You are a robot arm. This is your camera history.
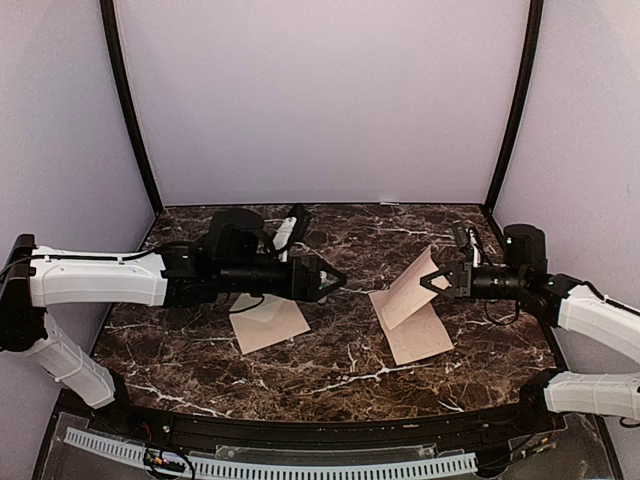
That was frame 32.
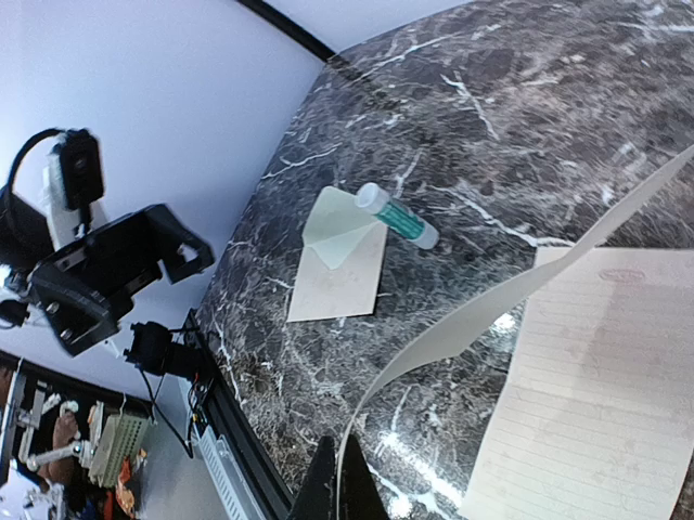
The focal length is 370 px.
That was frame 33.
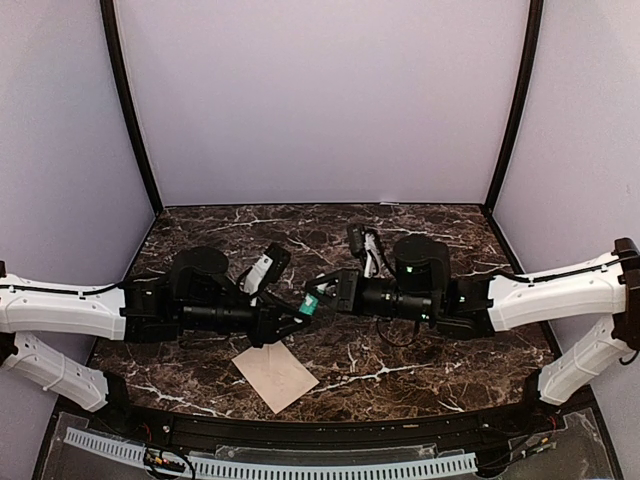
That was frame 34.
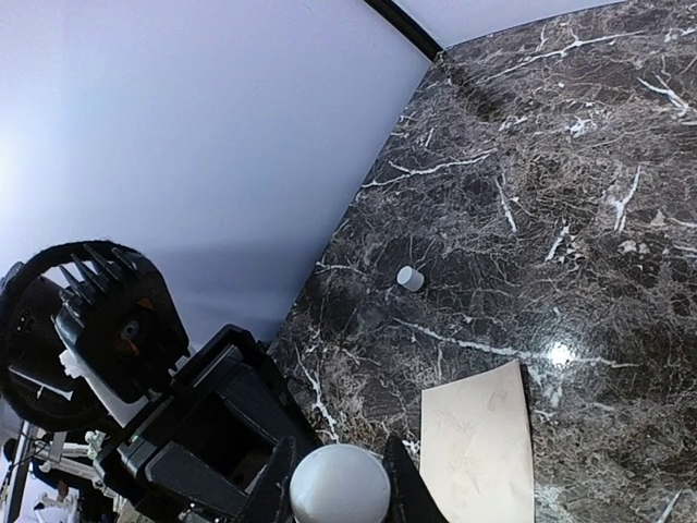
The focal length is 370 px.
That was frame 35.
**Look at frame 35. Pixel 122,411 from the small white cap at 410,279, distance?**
13.3 inches

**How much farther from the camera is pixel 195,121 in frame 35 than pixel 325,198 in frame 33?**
3.8 inches

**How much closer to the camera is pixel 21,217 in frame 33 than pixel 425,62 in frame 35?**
19.6 inches

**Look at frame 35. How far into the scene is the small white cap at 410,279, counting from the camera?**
16.5 inches

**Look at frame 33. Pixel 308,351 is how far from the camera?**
16.9 inches

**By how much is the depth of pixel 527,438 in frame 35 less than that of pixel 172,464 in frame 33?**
14.3 inches

